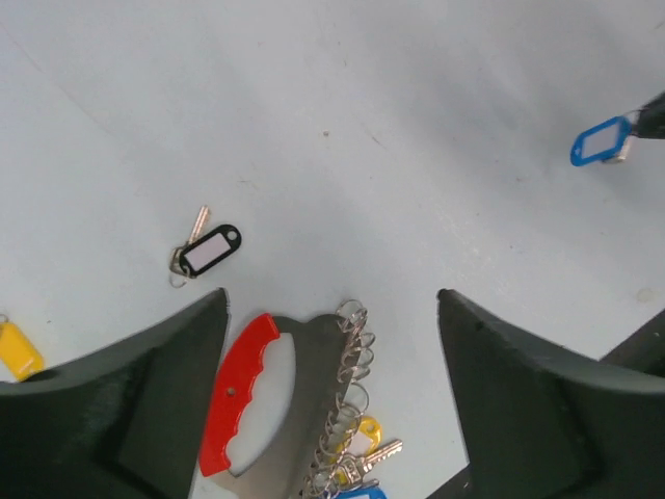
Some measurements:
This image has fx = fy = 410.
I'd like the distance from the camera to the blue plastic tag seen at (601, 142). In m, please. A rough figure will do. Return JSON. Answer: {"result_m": 0.22}
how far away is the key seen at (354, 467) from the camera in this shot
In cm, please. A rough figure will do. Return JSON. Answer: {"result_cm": 27}
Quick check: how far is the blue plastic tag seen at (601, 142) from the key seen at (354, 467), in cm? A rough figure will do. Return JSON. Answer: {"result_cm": 25}
